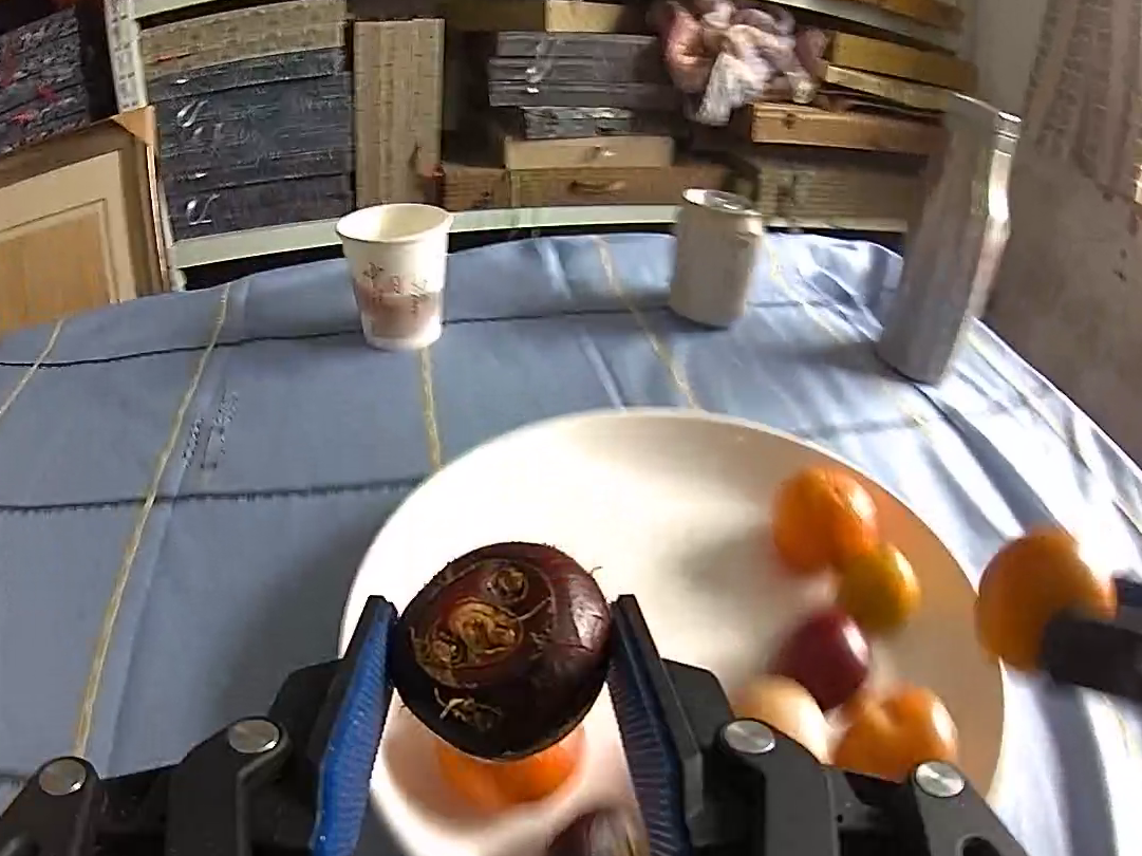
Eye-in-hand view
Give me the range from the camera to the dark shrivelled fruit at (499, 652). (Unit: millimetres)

Close to 106 mm.

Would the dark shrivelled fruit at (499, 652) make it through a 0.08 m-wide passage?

yes

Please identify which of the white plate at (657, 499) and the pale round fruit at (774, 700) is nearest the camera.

That's the pale round fruit.

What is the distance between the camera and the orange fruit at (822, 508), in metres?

The depth is 0.250 m.

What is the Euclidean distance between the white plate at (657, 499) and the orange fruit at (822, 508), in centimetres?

Estimated: 8.2 cm.

